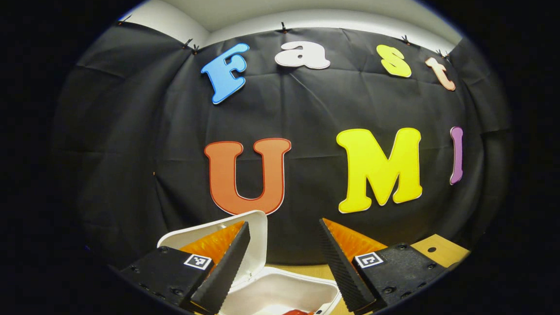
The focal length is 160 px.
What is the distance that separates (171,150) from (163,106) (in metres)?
0.247

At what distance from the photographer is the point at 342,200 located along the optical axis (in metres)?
0.434

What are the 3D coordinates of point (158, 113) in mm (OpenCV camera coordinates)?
(-533, -214, 496)

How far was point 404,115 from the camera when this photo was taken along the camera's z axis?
1.416 feet

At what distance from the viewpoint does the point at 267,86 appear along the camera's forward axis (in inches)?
19.86

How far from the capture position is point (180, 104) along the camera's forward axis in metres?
0.518

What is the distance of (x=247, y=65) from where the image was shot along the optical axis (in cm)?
52.6

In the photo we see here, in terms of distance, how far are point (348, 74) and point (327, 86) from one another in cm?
12.3

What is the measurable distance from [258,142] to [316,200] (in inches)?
10.49

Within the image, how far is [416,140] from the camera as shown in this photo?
412 mm

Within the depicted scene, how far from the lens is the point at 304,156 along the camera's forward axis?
460 mm

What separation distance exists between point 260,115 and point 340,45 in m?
0.544

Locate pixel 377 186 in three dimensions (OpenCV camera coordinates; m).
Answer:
(0.308, 0.107, 0.416)

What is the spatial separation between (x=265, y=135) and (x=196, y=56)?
66.7 centimetres

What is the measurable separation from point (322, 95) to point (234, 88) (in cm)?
32.1

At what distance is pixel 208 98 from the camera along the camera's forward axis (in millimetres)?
518

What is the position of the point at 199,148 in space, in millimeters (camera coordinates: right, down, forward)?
(-281, -36, 491)

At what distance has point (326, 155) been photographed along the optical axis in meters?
0.454
